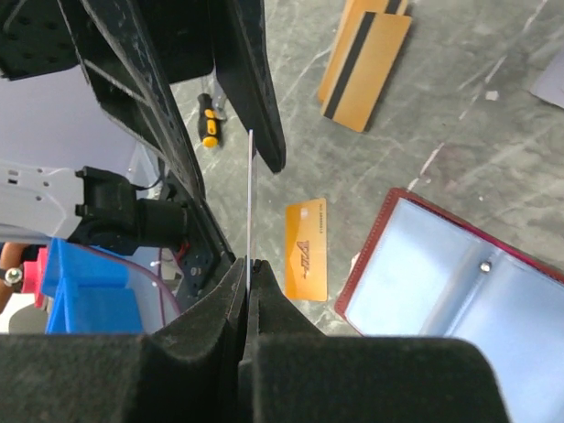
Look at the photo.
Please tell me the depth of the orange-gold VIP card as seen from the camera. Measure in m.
0.351
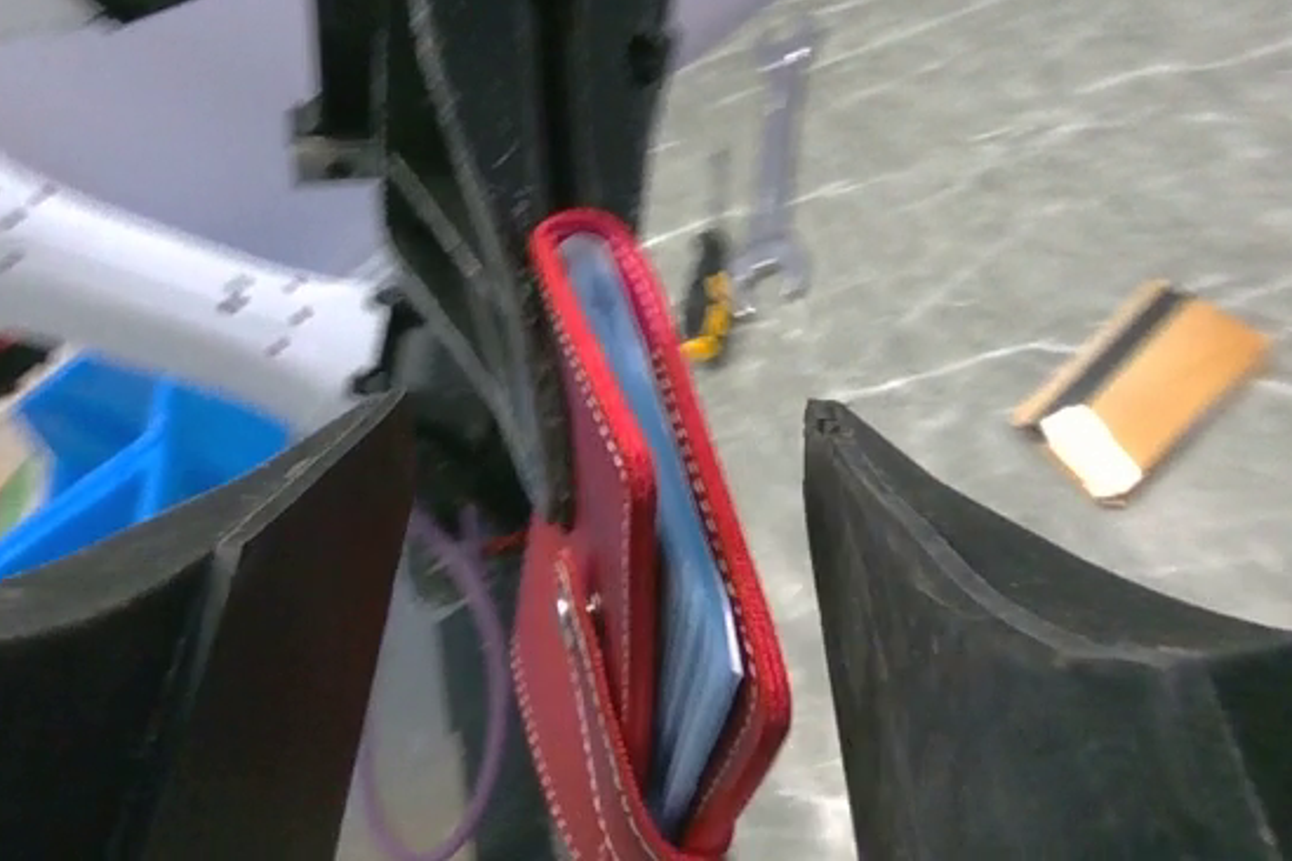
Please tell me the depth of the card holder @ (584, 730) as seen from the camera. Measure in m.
0.158
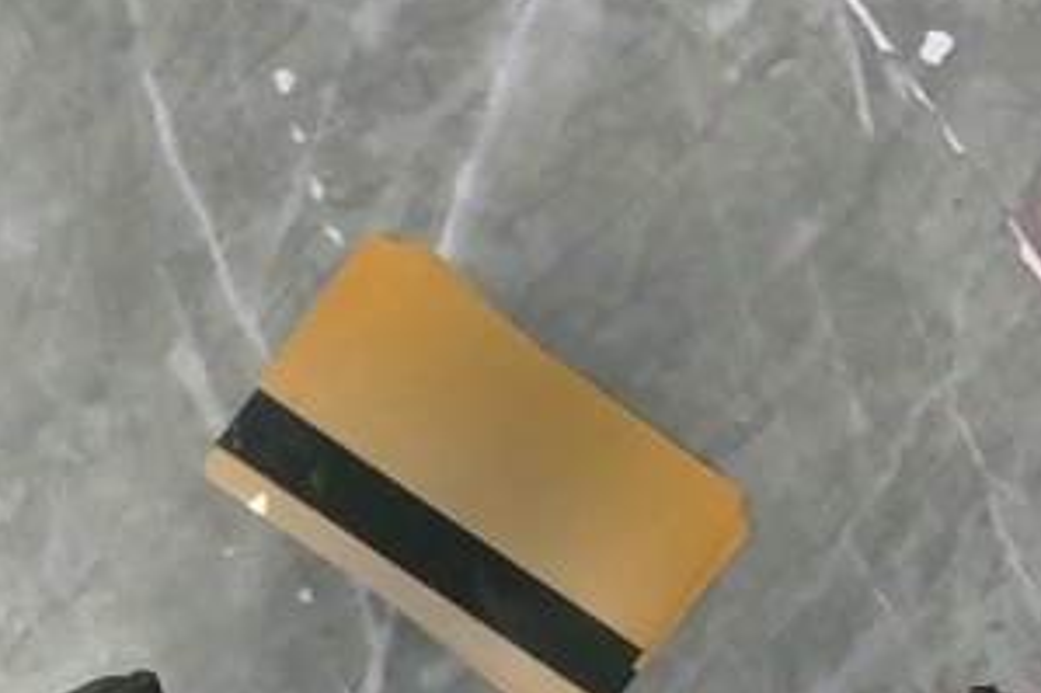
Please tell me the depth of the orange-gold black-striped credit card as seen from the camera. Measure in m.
0.276
